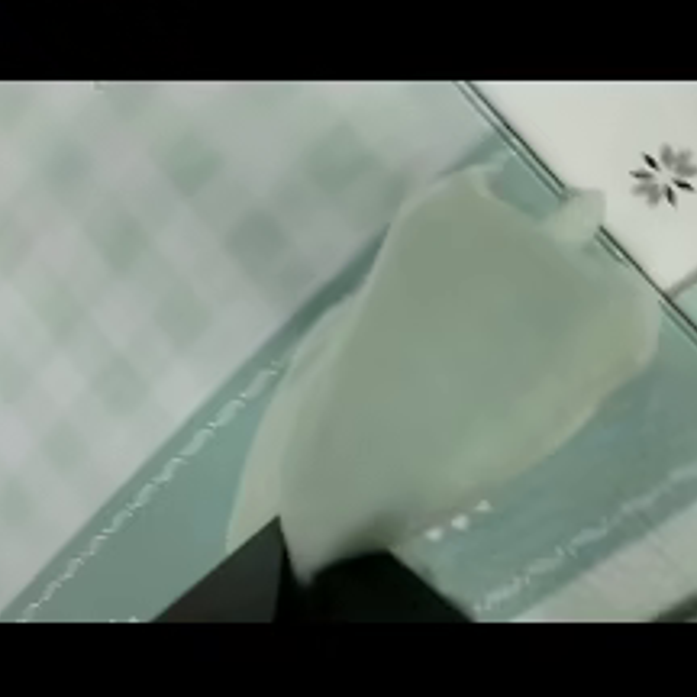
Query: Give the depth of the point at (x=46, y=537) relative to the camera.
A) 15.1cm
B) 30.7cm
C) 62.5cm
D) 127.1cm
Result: C
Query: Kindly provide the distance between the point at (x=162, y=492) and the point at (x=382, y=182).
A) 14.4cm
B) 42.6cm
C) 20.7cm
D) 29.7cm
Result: D
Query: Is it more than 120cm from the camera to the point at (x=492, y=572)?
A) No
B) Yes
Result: A
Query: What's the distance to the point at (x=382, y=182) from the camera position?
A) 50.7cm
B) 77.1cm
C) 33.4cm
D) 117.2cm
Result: A
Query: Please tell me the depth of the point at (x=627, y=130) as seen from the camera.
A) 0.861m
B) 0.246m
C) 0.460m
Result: C
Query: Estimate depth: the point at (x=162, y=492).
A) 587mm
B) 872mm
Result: A
